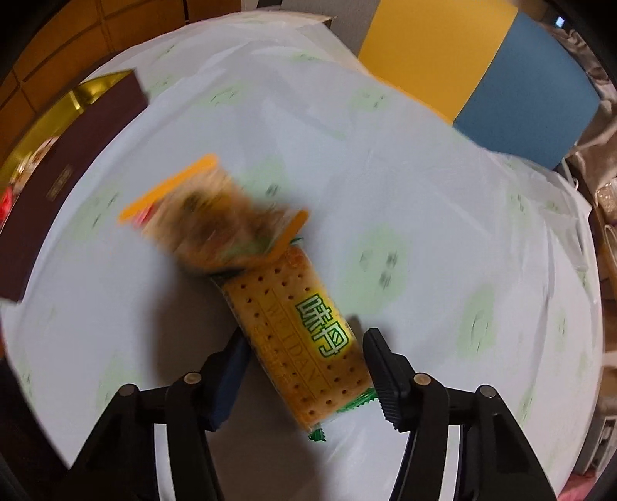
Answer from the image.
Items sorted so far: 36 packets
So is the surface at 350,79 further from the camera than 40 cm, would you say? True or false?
false
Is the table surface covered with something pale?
Yes, a pale covering with green patches is spread over it.
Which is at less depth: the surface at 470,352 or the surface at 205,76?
the surface at 470,352
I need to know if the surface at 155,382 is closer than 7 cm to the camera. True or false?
false
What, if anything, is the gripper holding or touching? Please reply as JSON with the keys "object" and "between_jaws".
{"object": "biscuit packet with green lettering", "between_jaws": true}
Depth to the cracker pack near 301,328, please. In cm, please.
It's 10.9 cm away.
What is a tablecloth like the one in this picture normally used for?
It is normally used to cover a table, protecting it and making it look nicer.
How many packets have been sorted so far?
So far, 36 packets have been sorted.
